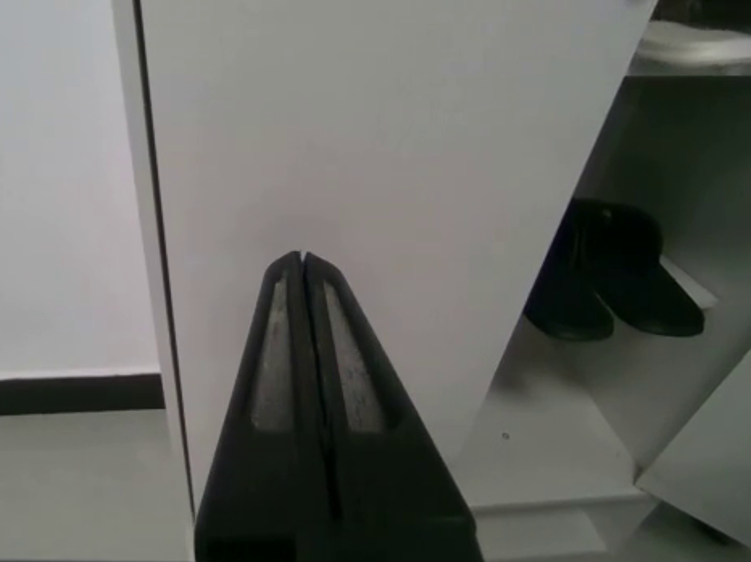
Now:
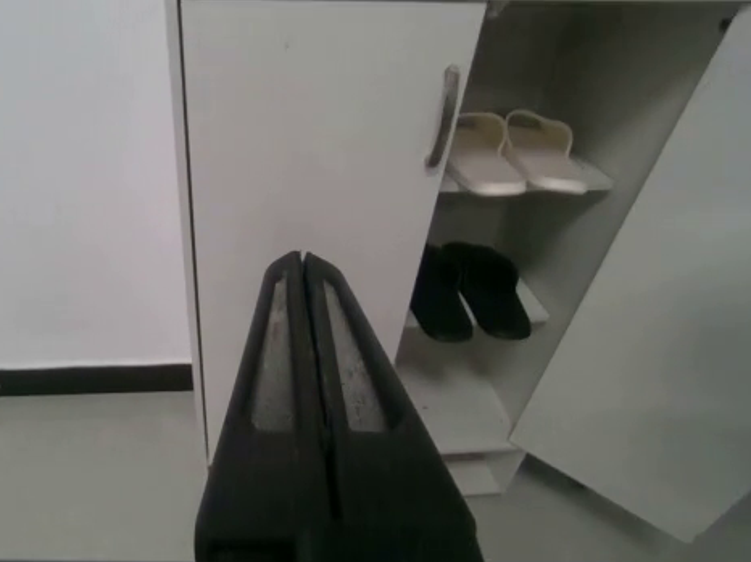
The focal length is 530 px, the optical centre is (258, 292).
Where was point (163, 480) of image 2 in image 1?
[134, 538]
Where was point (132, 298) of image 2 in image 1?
[89, 284]
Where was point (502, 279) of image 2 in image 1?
[643, 249]
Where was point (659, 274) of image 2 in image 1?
out of view
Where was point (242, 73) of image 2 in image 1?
out of view
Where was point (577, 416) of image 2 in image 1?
out of view
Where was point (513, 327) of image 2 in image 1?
[671, 318]
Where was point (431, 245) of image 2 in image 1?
hidden
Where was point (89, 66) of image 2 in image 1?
out of view
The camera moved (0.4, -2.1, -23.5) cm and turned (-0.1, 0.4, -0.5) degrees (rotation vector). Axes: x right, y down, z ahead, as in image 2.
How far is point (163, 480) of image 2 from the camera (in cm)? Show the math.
In image 1: (134, 538)
Lens distortion: small
Corrected for the turn = (134, 538) rotated by (0.1, -0.4, 0.5) degrees = (128, 536)
Shift in y = 536 − 480 = 56 px
Pixels from centre = 536 − 292 = 244 px
Depth = (focal length × move down − pixels from centre × move ahead) ÷ shift = (530 × (-2.1) − 244 × (-23.5)) ÷ 56 = (-1113 − (-5734)) ÷ 56 = 4621 ÷ 56 = 82.5 cm
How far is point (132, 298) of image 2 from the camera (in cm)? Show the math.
In image 1: (89, 284)
Lens distortion: small
Corrected for the turn = (89, 284) rotated by (0.1, -0.4, 0.5) degrees = (85, 282)
Shift in x = 85 − 132 = -47 px
Pixels from centre = 85 − 258 = -173 px
Depth = (focal length × move right − pixels from centre × move ahead) ÷ shift = (530 × 0.4 − (-173) × (-23.5)) ÷ (-47) = (212 − 4065.5) ÷ (-47) = -3853.5 ÷ (-47) = 82.0 cm
